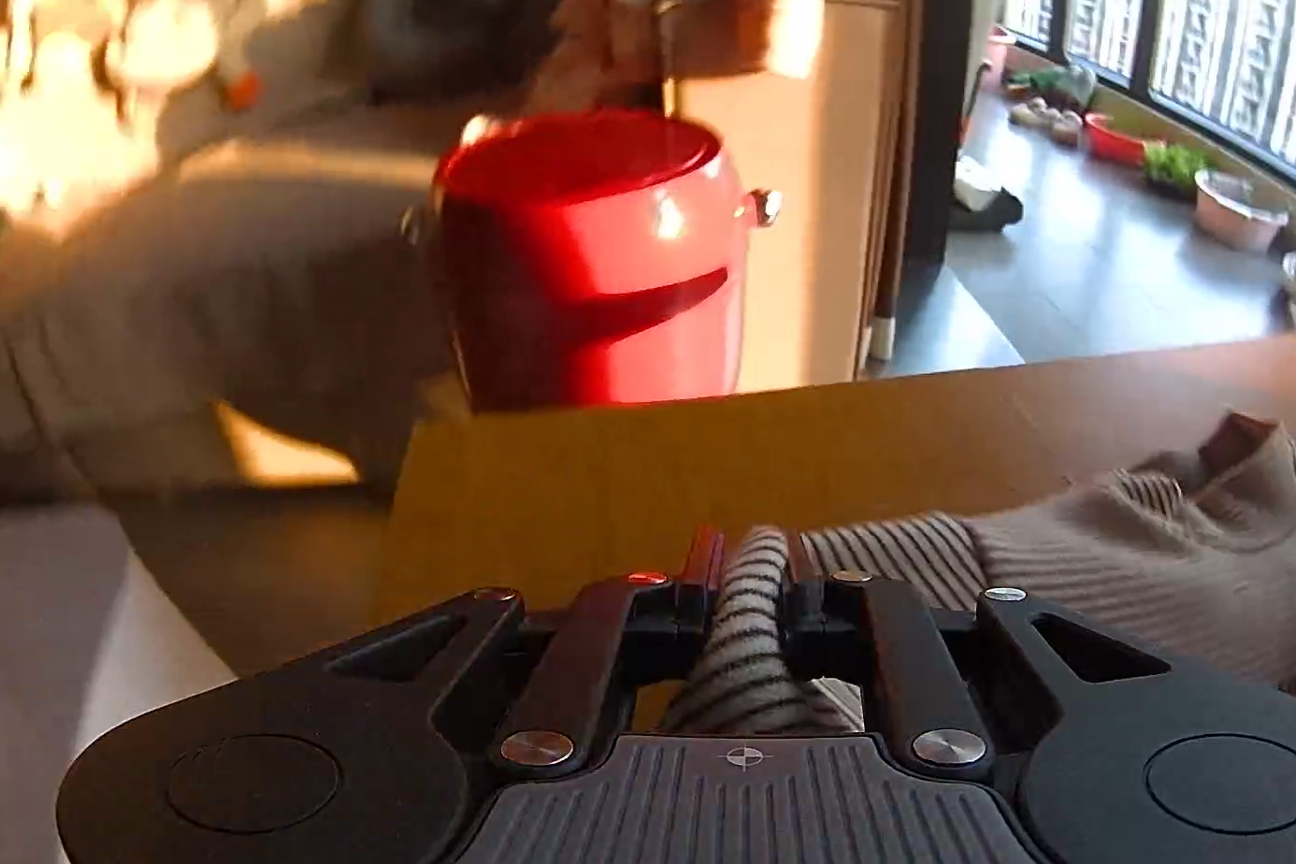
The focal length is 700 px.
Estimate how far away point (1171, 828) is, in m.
0.043
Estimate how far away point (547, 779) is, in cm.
5.7
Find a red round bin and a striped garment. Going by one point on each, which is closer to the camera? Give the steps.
Red round bin: at (591, 264), depth ≈ 42.9 cm
Striped garment: at (1161, 554), depth ≈ 17.9 cm
Comparison: 17.9 < 42.9
Closer to the camera: striped garment
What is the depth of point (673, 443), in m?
0.275
